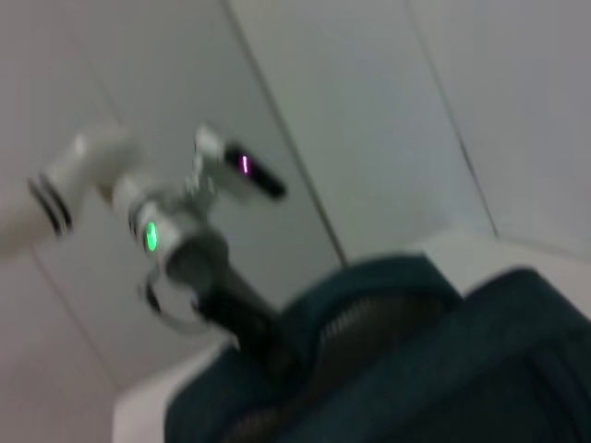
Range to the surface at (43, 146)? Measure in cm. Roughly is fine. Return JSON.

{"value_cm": 137}

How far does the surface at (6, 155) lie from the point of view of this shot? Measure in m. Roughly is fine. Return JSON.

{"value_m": 1.36}

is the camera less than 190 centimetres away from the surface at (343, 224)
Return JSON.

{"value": true}

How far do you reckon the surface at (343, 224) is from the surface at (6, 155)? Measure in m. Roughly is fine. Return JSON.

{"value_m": 0.83}

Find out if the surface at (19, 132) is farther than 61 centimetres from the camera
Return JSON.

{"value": true}

